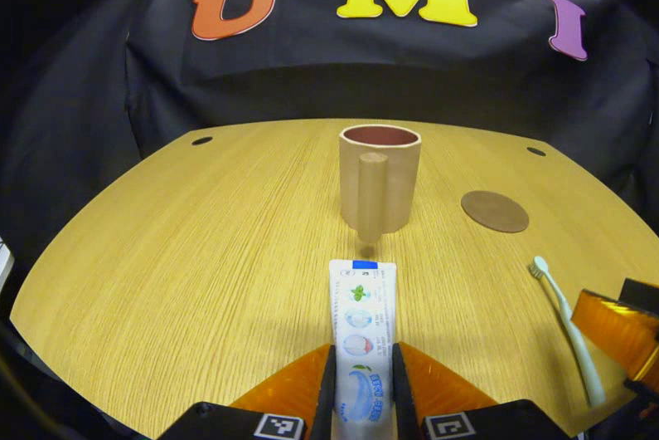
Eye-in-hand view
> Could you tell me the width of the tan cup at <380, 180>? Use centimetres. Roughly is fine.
Approximately 6 centimetres.
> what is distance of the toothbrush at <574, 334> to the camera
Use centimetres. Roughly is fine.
Its depth is about 15 centimetres.
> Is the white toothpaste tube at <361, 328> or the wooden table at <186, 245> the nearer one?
The nearer one is the white toothpaste tube.
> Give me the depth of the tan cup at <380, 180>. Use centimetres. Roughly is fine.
Around 18 centimetres.
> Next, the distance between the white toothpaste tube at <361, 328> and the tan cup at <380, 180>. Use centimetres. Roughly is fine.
It's about 11 centimetres.
